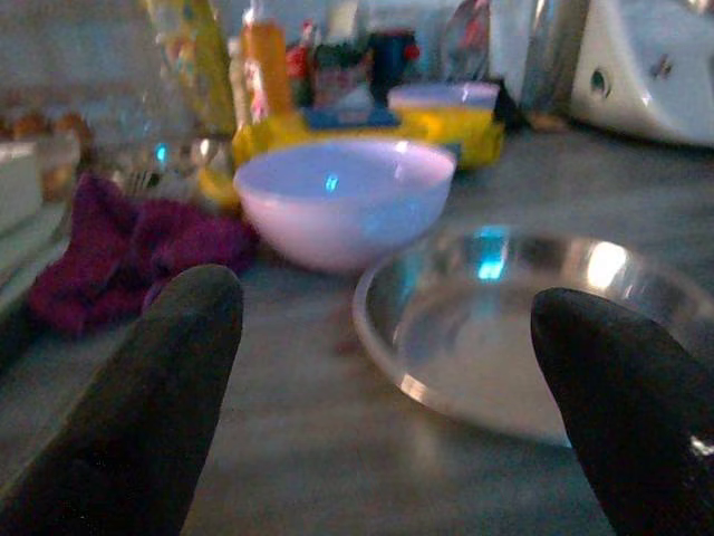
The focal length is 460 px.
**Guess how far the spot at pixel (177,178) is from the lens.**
around 0.427 metres

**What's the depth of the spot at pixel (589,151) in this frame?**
around 0.527 metres

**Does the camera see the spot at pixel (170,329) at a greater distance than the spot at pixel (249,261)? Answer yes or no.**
no

